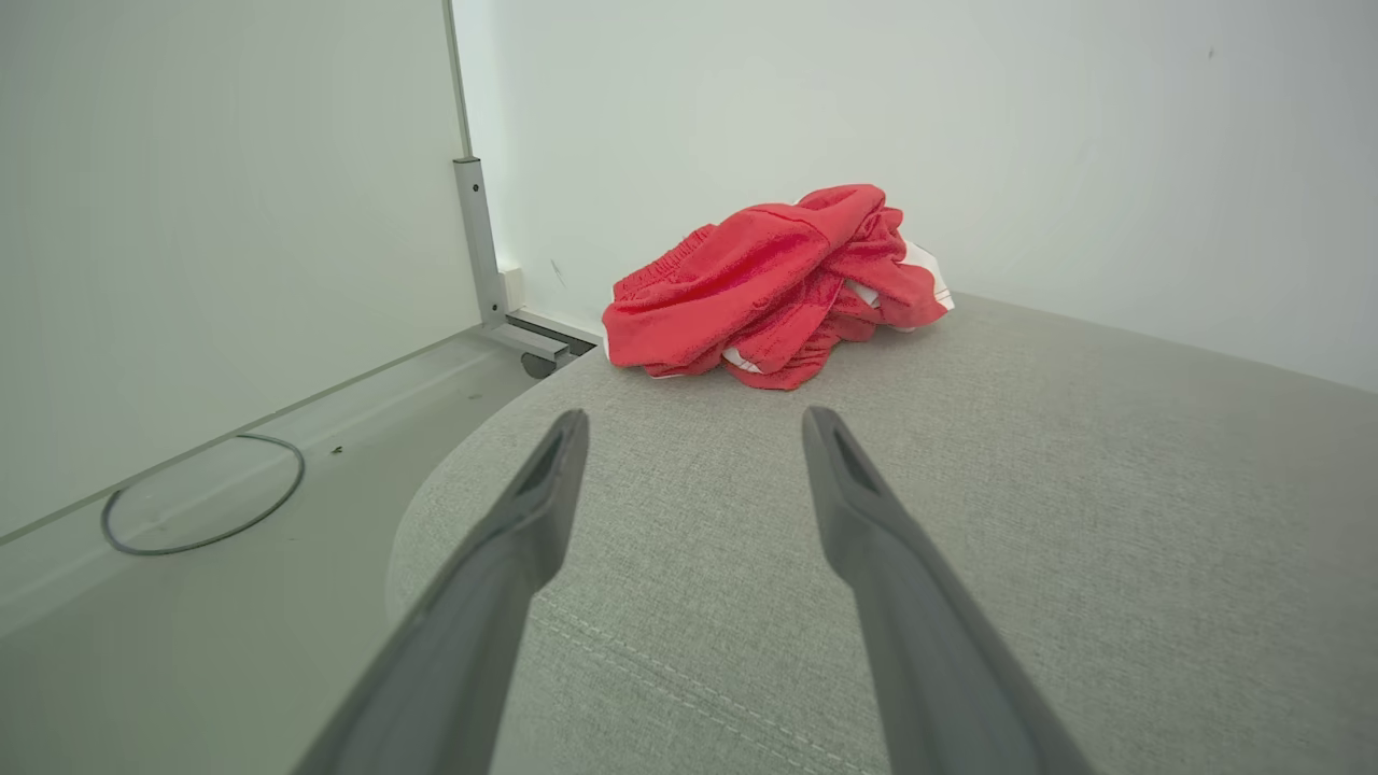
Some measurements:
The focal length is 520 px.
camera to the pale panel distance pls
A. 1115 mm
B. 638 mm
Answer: B.
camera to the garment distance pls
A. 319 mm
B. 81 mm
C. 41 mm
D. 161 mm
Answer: A.
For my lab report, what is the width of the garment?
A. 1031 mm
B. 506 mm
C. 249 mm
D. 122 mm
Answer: D.
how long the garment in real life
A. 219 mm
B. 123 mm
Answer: A.
